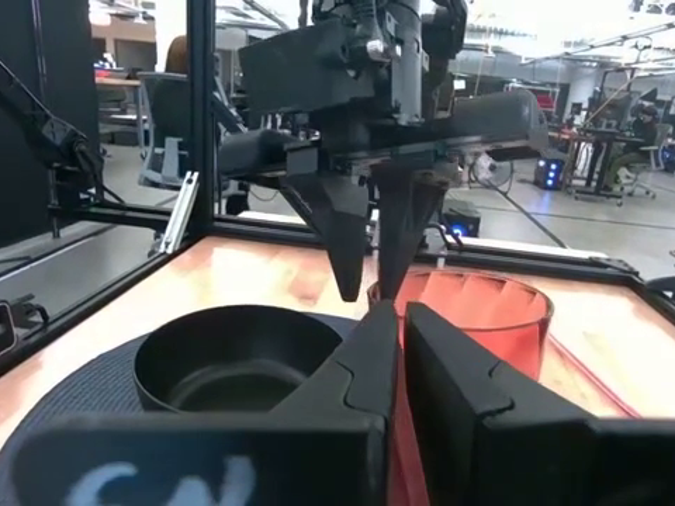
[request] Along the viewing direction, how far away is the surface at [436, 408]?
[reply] Around 73 mm
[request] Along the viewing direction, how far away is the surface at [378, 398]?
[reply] Around 61 mm
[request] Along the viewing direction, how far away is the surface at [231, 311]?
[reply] Around 409 mm
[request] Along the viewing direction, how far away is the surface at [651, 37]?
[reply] Around 4355 mm
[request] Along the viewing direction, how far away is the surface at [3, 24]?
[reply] Around 2419 mm
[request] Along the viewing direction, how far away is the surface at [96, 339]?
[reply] Around 472 mm
